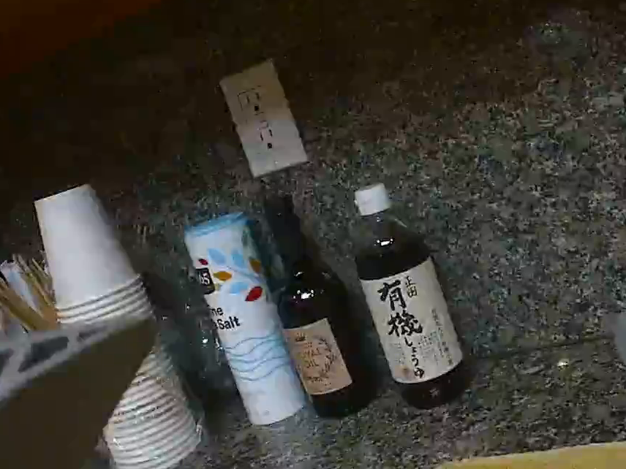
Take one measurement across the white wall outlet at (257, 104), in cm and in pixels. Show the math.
Actual span ≈ 10.9 cm
Edge pixels: (245, 70), (281, 168)
Apparent span = √((281 − 245)² + (168 − 70)²) = 104 px
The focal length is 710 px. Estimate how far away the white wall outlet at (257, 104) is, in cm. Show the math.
Depth = focal length × actual span / apparent span = 710 × 10.9 / 104 = 74.4 cm
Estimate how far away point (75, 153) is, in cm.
83.7
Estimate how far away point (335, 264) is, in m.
0.737
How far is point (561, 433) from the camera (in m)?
0.521
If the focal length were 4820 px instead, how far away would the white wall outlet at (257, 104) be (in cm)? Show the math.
Depth = focal length × actual span / apparent span = 4820 × 10.9 / 104 = 505.2 cm
